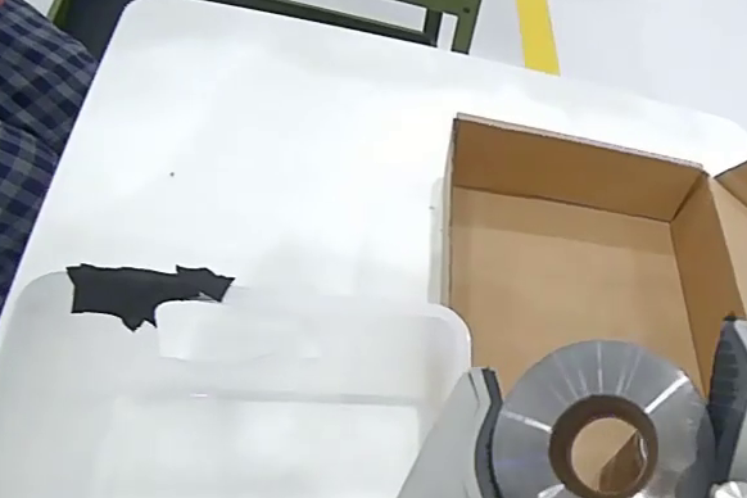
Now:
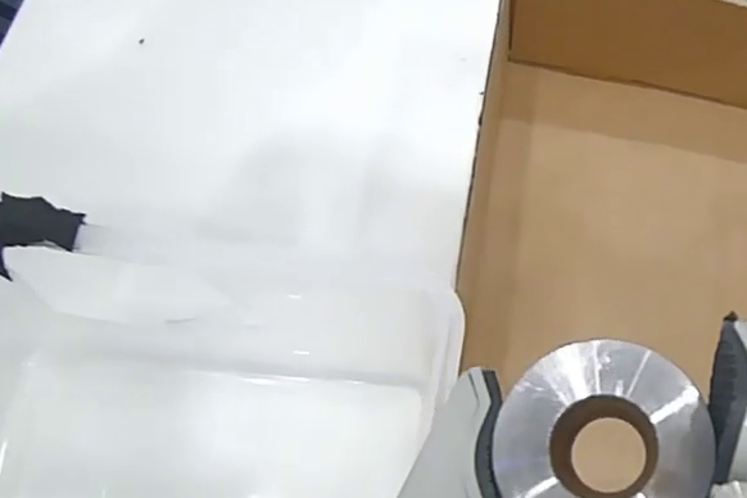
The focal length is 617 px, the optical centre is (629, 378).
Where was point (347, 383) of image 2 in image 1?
[361, 404]
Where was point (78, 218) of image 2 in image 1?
[229, 280]
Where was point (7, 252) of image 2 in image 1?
[161, 306]
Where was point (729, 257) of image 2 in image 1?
[614, 308]
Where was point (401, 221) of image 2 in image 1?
[384, 295]
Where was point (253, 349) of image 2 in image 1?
[298, 380]
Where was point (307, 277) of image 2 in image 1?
[371, 315]
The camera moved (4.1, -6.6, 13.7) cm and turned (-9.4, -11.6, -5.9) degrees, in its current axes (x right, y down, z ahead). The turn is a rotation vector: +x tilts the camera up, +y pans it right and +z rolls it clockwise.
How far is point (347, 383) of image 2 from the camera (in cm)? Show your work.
Match in image 1: (361, 404)
Lens distortion: small
Without the rotation = (361, 404) rotated by (9.4, 11.6, 5.9) degrees = (501, 284)
Shift in x = 501 - 347 = 154 px
Pixels from centre = 501 - 629 = -128 px
Depth = (focal length * move right - pixels from centre * move ahead) / shift = (617 * 4.1 - (-128) * 13.7) / 154 = (2529.7 - (-1753.6)) / 154 = 4283.3 / 154 = 27.8 cm
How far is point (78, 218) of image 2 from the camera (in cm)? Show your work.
Match in image 1: (229, 280)
Lens distortion: too large to triangulate
Estimated depth: about 17.5 cm
